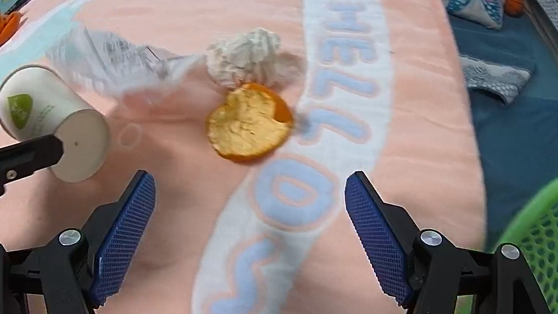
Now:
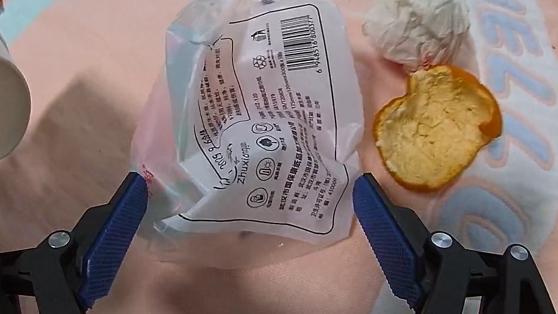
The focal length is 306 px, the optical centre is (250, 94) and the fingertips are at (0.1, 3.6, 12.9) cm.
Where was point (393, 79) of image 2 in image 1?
[221, 96]
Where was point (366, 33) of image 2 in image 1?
[208, 71]
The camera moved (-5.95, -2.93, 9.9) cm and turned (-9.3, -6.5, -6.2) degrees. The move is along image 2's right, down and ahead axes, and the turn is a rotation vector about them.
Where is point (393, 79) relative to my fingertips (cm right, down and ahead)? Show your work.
Same point in image 1: (221, 96)
Lens distortion: too large to triangulate
Depth by eye ≈ 15.3 cm
Right of the camera ≈ 7.8 cm
Down from the camera ≈ -0.8 cm
Offset = (right, down, depth) − fingertips = (7.8, -0.8, 15.3) − (0.1, 3.6, 12.9) = (7.7, -4.4, 2.4) cm
Is that point where the fingertips would close? no
